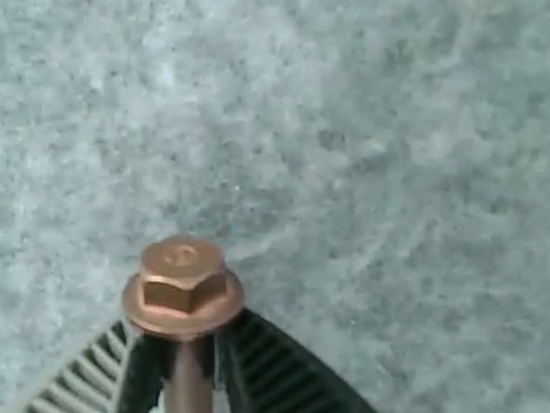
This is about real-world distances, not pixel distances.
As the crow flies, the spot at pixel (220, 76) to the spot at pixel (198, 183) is 0.022 meters.
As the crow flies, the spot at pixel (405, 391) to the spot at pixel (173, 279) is 0.063 meters.
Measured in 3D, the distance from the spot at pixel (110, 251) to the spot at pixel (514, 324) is 0.090 meters.
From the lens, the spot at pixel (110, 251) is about 0.133 meters away.
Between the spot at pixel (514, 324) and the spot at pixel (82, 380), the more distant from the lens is the spot at pixel (514, 324).
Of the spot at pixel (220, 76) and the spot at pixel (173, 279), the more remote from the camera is the spot at pixel (220, 76).
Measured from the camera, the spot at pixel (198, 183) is 0.133 meters away.
